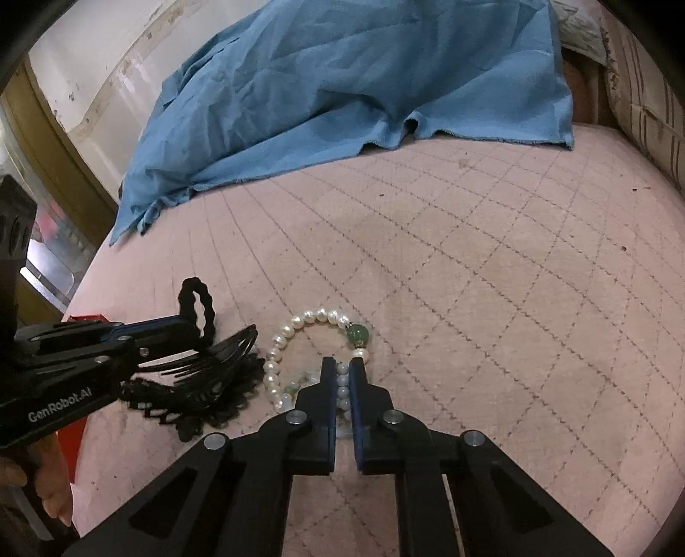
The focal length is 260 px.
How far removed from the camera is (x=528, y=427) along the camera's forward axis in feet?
0.279

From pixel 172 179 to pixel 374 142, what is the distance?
0.434 m

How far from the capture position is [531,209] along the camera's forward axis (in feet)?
0.499

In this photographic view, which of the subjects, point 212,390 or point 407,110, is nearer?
point 212,390

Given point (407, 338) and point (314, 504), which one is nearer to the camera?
point (314, 504)

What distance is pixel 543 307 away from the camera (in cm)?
11.3

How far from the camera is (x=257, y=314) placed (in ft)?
0.610

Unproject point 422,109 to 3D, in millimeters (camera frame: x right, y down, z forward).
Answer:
(117, -257, 282)

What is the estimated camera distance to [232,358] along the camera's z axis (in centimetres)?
14.3

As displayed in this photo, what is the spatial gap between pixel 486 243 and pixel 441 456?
0.139 m

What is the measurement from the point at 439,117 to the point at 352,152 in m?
0.132

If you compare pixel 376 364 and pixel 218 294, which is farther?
pixel 218 294

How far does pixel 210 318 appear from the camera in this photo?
17.9 cm

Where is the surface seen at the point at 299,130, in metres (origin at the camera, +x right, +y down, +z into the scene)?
(-0.057, -0.242, 0.328)

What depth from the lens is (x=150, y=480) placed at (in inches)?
4.85

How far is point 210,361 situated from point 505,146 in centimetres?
33.8

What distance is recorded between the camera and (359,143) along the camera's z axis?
0.289 m
